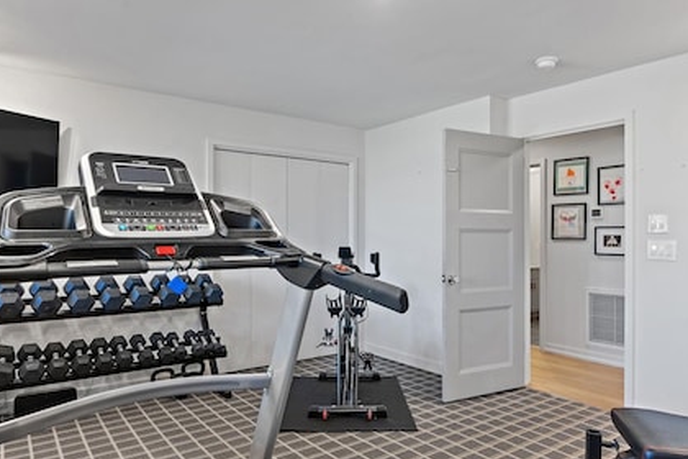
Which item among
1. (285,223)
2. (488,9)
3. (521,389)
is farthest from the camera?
(285,223)

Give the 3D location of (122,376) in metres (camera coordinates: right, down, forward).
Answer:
(-1.74, 1.16, 3.91)

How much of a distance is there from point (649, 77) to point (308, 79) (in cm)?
237

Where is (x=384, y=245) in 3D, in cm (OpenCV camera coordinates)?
(42, 17, 520)

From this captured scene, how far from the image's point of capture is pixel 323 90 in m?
4.11

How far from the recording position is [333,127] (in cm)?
525

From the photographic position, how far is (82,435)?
10.2 feet

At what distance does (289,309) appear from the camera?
6.10 feet

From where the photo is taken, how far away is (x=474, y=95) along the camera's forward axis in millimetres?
4204

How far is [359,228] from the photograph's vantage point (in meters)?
5.40

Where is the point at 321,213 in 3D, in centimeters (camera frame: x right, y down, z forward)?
(-22, -15, 517)

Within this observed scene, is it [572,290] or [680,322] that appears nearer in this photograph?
[680,322]

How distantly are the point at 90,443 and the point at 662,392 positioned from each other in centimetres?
368

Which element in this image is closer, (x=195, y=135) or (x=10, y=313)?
(x=10, y=313)

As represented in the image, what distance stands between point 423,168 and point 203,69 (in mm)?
2155

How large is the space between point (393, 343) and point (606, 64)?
3093 millimetres

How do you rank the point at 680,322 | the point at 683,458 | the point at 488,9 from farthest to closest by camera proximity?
the point at 680,322 → the point at 488,9 → the point at 683,458

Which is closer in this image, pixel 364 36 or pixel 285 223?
pixel 364 36

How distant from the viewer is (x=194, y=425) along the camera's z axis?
10.7ft

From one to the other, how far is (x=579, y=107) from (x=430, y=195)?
1447mm

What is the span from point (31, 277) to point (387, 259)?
408cm

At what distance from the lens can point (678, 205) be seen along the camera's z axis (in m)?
3.22

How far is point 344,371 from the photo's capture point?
3559 mm
